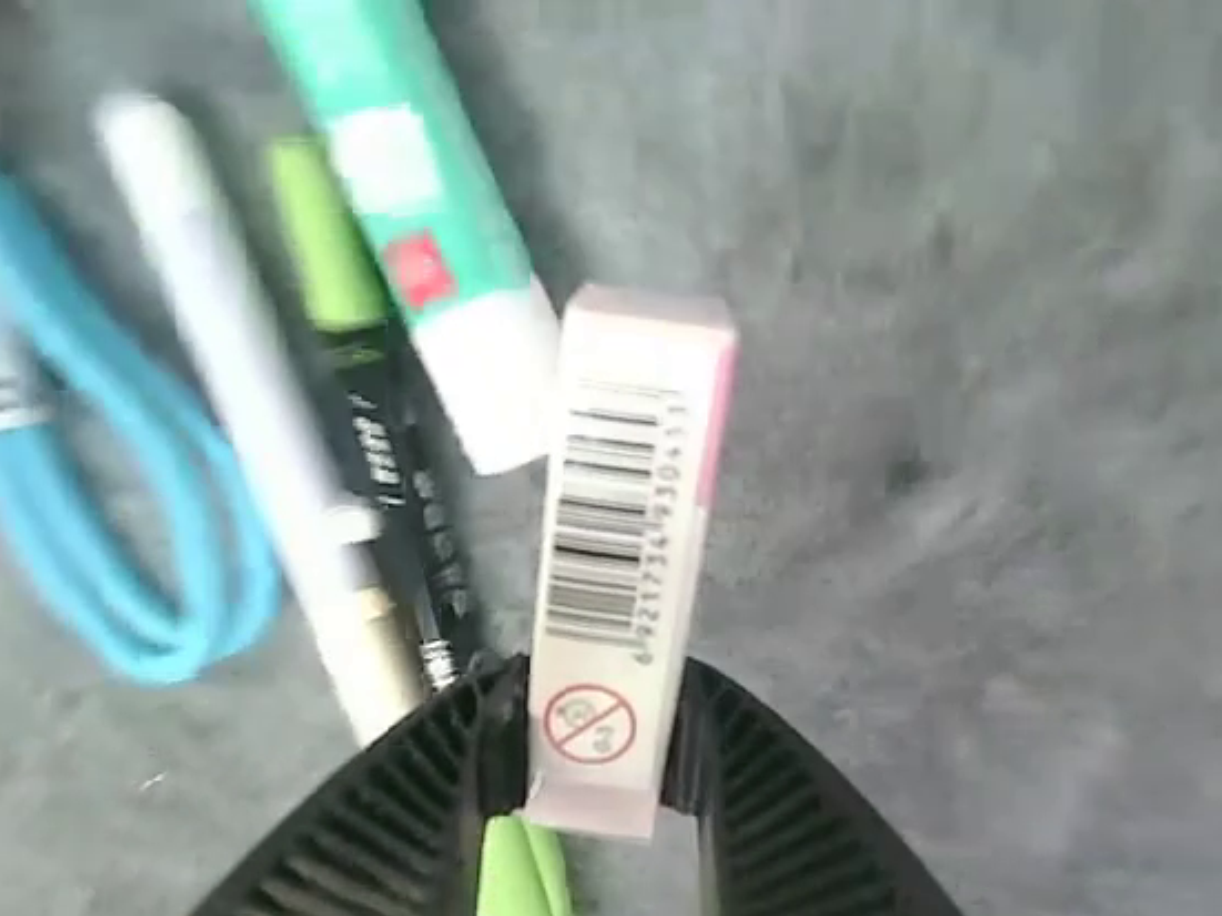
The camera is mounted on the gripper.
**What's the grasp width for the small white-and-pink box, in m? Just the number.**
0.017

